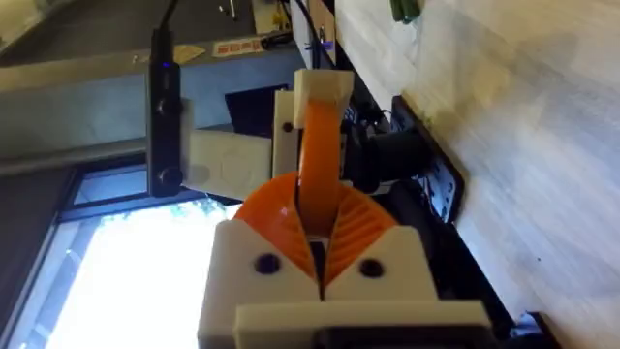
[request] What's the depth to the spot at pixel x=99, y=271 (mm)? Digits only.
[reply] 3123
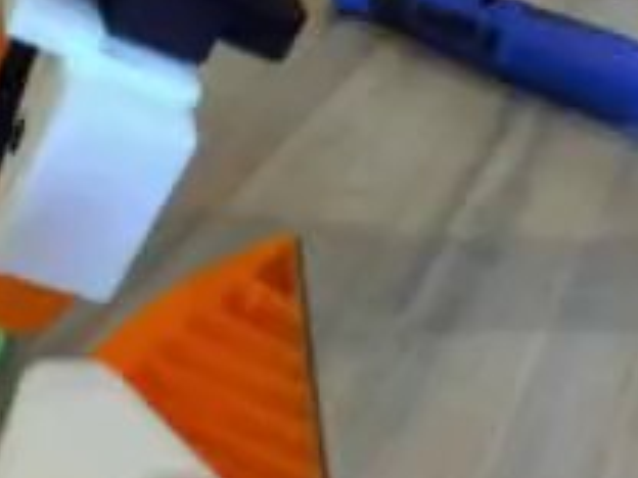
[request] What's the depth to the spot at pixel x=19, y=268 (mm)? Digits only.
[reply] 287
